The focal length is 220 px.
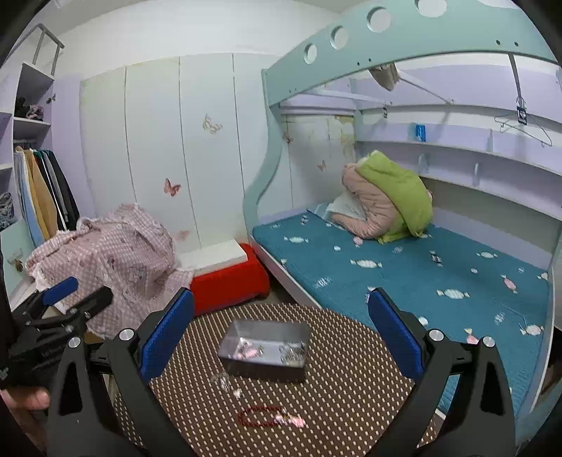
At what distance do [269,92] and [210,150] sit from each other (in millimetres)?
597

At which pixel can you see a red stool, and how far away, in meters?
(228,281), 1.345 meters

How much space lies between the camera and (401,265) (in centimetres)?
101.9

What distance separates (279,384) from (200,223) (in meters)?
1.377

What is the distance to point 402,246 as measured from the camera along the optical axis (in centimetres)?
118.5

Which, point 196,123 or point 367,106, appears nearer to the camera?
point 196,123

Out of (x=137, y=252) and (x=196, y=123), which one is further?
(x=196, y=123)

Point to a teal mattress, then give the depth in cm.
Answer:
[422,274], 90.9 cm

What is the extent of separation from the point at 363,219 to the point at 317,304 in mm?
704

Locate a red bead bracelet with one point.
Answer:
(267, 417)

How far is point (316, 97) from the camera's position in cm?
152.6

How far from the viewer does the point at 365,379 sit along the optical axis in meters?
0.282

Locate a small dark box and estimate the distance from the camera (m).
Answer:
(267, 352), 0.368 m

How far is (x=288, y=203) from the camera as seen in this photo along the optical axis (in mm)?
1774

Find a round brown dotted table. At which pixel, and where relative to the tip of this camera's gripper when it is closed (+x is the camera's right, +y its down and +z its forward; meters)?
[351,380], offset (0.120, 0.220, 0.160)

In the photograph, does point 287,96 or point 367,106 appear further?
point 367,106

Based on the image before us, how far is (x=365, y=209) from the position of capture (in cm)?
132.7

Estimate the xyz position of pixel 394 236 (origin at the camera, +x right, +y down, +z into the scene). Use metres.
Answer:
(0.734, 0.050, 1.257)

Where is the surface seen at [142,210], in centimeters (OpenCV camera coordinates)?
(-83.1, -11.2, 111.0)

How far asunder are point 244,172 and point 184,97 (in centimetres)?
72.0

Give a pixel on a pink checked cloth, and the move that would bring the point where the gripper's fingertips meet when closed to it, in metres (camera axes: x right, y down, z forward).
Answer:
[116,253], offset (-0.692, 0.067, 0.590)

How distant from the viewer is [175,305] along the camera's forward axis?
9.0 cm

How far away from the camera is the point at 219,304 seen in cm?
136.0
